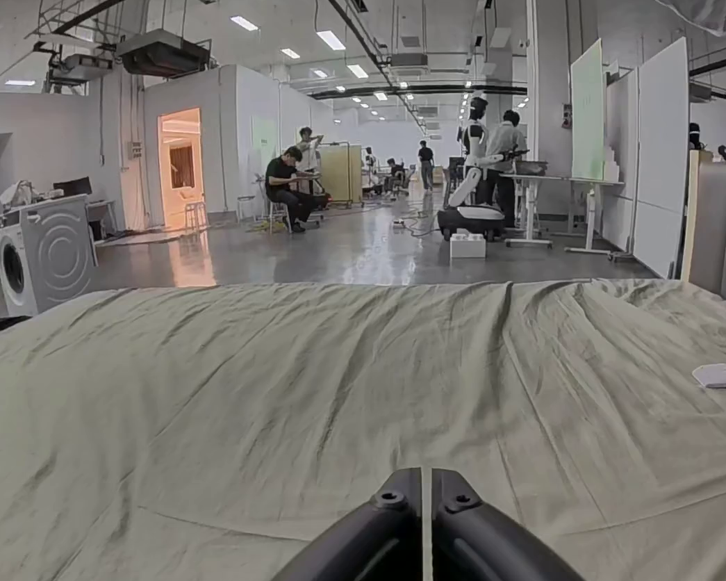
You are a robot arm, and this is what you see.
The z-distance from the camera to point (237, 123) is 22 ft.
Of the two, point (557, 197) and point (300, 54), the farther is point (300, 54).
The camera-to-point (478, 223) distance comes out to 13 ft.
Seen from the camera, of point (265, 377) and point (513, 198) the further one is point (513, 198).
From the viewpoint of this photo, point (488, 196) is 13 ft away.
